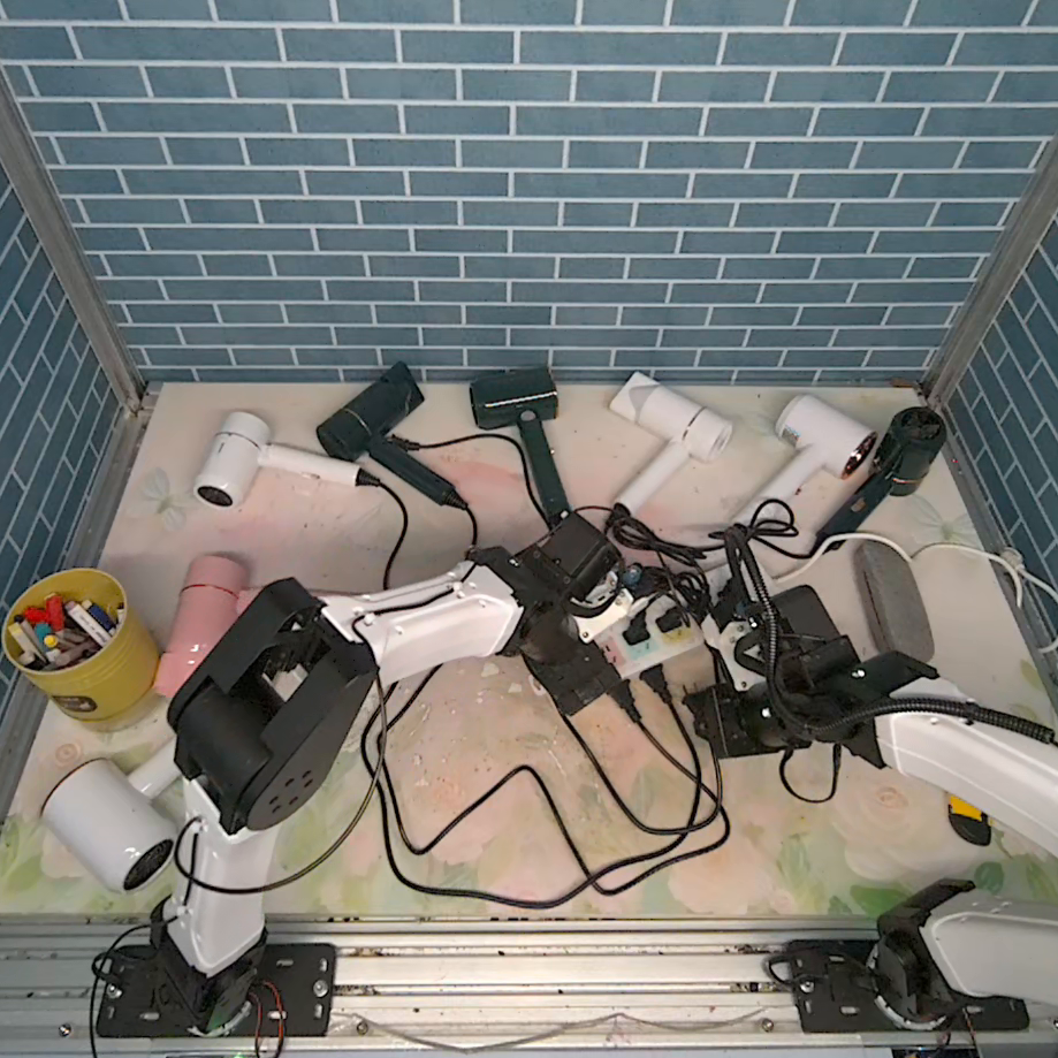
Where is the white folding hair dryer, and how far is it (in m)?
(692, 431), 1.113 m
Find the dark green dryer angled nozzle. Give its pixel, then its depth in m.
(360, 427), 1.115 m
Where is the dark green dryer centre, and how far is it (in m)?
(526, 397), 1.141 m
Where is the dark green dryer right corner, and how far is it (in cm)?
(902, 459), 106.8 cm
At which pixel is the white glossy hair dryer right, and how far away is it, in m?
(820, 435), 1.125 m
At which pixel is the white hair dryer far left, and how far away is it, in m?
(243, 446), 1.093 m
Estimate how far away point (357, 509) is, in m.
1.097
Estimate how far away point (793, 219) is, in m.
1.055
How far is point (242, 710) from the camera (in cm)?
52.1
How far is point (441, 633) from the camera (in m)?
0.593
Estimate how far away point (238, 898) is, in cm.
60.2
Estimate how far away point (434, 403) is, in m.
1.217
